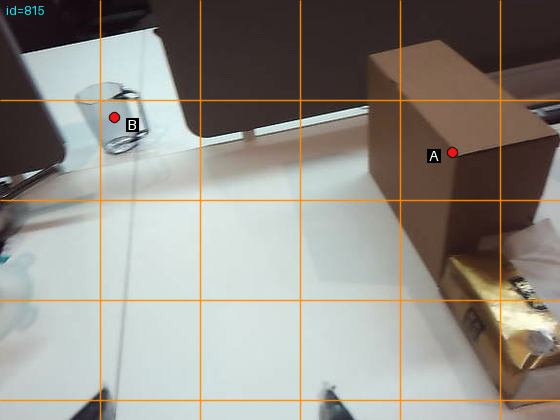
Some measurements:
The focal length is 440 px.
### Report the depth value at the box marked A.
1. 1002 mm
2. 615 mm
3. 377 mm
3

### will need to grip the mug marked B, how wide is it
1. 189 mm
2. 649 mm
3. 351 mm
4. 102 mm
4

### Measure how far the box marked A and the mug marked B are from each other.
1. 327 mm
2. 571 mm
2

